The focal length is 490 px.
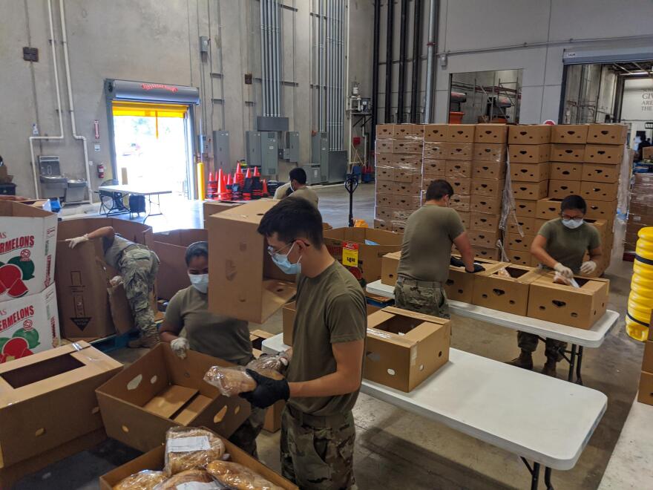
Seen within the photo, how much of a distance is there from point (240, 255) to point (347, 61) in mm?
14942

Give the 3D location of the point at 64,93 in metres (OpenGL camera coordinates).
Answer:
(-5.18, 2.98, -9.58)

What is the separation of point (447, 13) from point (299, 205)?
14323 millimetres

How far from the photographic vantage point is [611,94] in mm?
18797

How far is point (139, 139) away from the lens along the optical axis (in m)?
11.5

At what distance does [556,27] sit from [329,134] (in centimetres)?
690

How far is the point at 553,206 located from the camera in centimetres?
599

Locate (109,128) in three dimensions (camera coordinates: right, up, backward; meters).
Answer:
(-4.64, 2.48, -10.38)

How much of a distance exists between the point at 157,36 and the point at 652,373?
11.5 metres

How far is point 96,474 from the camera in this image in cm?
273

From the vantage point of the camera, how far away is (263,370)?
1789 millimetres

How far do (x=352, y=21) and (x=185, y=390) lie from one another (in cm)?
1540

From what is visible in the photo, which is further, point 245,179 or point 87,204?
point 245,179

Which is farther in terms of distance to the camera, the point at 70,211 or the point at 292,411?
the point at 70,211

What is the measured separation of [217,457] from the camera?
175cm

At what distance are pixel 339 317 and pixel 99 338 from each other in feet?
10.9

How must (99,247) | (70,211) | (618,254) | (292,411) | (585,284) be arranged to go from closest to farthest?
(292,411), (585,284), (99,247), (618,254), (70,211)

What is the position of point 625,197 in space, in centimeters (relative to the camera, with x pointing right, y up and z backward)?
(540, 85, -875)

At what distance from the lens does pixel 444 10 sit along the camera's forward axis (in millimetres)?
13953

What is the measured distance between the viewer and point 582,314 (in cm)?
288

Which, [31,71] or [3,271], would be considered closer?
[3,271]

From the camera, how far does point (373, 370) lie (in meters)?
2.27

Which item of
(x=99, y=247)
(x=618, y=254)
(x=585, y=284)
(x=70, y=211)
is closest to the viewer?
(x=585, y=284)
